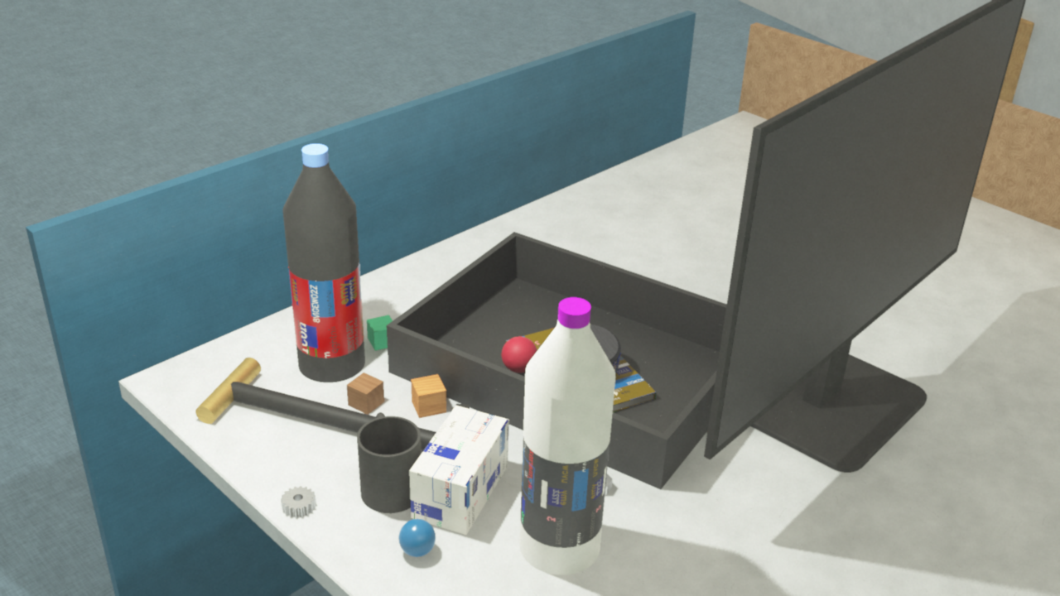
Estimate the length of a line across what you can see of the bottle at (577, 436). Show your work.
Actual span ≈ 8.5 cm
Edge pixels: (523, 432), (609, 439)
Apparent span = √((609 − 523)² + (439 − 432)²) = 86 px
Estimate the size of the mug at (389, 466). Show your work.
Actual span ≈ 10.8 cm
Edge pixels: (389, 415), (389, 512)
Apparent span = 512 − 415 = 97 px
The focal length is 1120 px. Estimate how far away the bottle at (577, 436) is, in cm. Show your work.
Distance = focal length × actual span ÷ apparent span = 1120 × 8.5 ÷ 86 = 110.7 cm
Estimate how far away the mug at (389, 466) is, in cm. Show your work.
Distance = focal length × actual span ÷ apparent span = 1120 × 10.8 ÷ 97 = 124.7 cm
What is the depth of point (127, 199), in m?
1.529
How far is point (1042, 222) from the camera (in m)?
1.882
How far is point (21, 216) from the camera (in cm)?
329.6
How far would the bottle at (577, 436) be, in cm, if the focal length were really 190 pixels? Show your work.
Distance = focal length × actual span ÷ apparent span = 190 × 8.5 ÷ 86 = 18.8 cm
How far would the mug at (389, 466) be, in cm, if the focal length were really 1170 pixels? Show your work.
Distance = focal length × actual span ÷ apparent span = 1170 × 10.8 ÷ 97 = 130.3 cm
